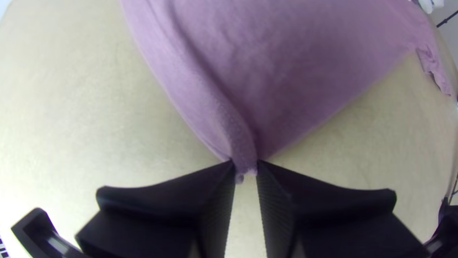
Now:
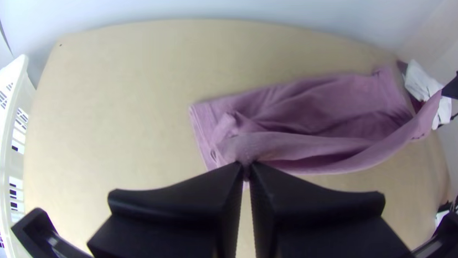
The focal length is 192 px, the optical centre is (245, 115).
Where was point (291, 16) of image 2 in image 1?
out of view
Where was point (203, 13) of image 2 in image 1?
out of view
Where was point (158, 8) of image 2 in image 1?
out of view
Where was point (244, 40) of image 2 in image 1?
out of view
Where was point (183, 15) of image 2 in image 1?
out of view
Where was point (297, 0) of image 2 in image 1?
out of view
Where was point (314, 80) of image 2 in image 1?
out of view
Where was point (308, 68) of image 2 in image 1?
out of view
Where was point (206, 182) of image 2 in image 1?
on the gripper
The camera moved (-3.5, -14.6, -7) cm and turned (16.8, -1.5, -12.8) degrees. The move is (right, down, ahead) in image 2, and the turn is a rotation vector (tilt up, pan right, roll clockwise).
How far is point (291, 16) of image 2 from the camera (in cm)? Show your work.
Match in image 1: out of view, so can't triangulate
Depth: about 51.7 cm
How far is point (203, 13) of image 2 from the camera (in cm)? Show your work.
Match in image 1: out of view, so can't triangulate
Depth: about 43.9 cm
